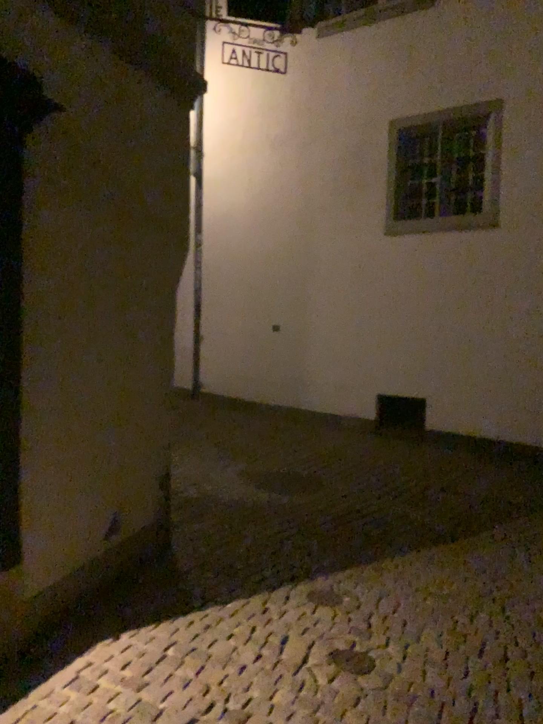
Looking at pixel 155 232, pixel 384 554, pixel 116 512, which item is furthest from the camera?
pixel 384 554

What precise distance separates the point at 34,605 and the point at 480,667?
2.00m

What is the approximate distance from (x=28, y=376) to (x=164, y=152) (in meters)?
1.63

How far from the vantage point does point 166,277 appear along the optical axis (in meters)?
3.65

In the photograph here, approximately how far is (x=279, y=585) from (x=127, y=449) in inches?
44.5

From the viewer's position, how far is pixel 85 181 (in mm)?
2926

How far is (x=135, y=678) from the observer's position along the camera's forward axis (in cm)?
245

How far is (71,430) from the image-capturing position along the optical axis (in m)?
2.91

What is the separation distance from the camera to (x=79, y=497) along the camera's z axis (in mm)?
2994

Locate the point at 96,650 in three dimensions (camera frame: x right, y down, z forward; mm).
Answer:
(-750, 1276, 2623)

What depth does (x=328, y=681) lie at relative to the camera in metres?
2.51

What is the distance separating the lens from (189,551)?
3.73 metres

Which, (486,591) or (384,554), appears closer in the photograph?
(486,591)

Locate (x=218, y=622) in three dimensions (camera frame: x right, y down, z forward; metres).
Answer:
(-0.25, 1.29, 2.94)

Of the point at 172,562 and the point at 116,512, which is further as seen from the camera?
the point at 172,562

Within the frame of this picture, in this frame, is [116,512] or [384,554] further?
[384,554]

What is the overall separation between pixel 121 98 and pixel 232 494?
2.94m

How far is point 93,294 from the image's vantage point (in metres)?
3.03

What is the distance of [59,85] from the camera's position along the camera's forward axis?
269 centimetres

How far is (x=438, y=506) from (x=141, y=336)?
108 inches

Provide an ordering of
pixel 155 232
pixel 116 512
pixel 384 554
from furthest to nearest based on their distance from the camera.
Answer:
pixel 384 554 → pixel 155 232 → pixel 116 512

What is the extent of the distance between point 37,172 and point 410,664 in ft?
8.85

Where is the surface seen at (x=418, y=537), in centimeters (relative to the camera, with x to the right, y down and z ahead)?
(102, 126, 418)
